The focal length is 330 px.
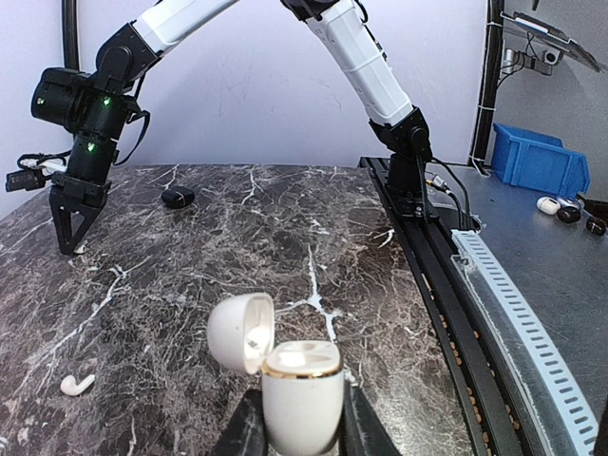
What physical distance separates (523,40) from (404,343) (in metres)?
0.893

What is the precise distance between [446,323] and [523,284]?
13.3 cm

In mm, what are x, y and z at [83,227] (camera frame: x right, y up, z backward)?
(-257, 2, -335)

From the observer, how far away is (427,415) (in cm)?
19.8

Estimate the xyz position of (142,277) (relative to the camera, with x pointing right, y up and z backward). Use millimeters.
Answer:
(-171, -54, -332)

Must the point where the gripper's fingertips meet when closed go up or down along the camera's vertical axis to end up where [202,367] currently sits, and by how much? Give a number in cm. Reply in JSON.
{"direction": "down", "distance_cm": 5.6}

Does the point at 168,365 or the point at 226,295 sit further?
the point at 226,295

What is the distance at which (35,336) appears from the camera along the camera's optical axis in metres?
0.237

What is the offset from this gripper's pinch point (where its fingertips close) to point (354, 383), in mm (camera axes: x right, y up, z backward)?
(42, -64, -135)

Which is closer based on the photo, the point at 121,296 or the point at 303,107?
the point at 121,296

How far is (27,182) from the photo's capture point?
300 millimetres

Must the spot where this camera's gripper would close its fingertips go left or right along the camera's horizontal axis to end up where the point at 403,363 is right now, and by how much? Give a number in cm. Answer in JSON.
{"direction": "right", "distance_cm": 8.5}

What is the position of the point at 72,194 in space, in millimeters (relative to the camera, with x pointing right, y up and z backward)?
(-252, 40, -306)

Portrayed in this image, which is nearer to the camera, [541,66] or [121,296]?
[121,296]

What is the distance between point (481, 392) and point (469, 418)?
0.093 feet

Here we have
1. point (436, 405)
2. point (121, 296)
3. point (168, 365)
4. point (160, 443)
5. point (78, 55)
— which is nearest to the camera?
point (160, 443)

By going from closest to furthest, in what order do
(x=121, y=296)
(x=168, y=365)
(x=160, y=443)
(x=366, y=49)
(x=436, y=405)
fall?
(x=160, y=443) → (x=436, y=405) → (x=168, y=365) → (x=121, y=296) → (x=366, y=49)

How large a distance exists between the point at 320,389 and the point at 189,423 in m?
0.174

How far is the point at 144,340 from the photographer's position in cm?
25.5

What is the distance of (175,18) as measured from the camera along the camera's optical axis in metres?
0.291

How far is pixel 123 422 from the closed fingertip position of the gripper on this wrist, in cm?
17.8

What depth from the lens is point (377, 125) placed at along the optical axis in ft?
1.535

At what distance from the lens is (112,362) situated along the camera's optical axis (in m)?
0.230

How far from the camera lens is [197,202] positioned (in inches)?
19.82

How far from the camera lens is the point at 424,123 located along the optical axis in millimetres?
448

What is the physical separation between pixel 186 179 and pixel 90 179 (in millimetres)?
276

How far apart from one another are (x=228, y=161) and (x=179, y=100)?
0.626ft
